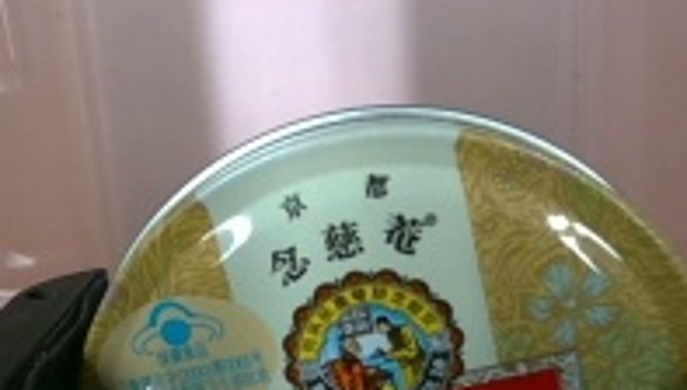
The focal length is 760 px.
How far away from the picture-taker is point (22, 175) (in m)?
0.221

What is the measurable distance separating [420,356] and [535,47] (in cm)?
16.9

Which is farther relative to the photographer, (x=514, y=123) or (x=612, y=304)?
(x=514, y=123)

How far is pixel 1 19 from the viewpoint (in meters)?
0.214

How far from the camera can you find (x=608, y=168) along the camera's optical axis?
0.229 m

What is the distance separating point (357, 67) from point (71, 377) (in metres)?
0.159

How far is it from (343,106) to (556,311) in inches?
6.25

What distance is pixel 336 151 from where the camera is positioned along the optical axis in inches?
2.63

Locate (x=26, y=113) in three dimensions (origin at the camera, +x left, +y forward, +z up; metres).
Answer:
(0.092, 0.218, 0.024)

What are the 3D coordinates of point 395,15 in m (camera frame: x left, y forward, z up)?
(-0.014, 0.219, 0.050)

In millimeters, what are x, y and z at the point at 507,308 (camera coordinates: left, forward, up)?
(-15, 69, -10)

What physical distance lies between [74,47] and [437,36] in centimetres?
10.3

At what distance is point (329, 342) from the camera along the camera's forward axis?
0.069 meters

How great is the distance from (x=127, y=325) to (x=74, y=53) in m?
0.166

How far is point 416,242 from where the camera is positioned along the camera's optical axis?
68mm

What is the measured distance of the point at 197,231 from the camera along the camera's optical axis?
0.068 m

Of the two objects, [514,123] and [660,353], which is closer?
[660,353]

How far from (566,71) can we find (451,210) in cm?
16.9

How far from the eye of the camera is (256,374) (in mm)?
69

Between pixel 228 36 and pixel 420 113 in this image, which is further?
pixel 228 36

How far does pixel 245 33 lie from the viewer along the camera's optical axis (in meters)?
0.218
